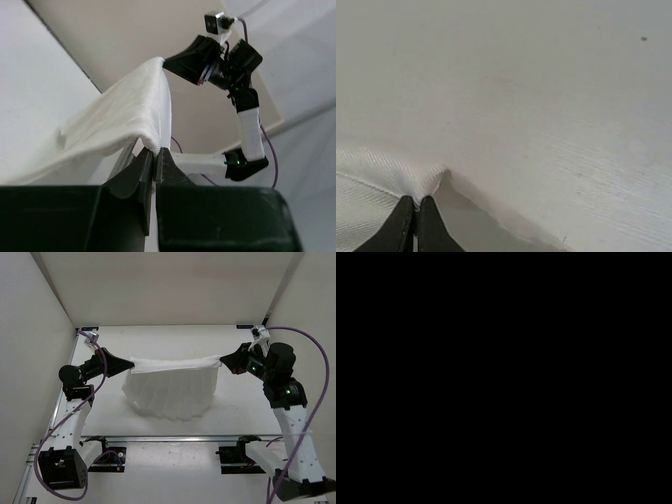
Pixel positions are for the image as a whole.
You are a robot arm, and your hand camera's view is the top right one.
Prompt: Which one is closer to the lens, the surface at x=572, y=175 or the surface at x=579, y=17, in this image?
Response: The surface at x=572, y=175.

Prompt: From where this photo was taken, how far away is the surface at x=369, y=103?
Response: 61.6 centimeters.

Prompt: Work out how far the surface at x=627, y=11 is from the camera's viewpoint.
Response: 55.8 centimeters.

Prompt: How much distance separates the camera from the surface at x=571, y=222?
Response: 46.7 centimeters.

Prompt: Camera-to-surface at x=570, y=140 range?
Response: 50.6 centimeters.

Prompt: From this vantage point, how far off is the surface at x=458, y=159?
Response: 52.9 centimeters.

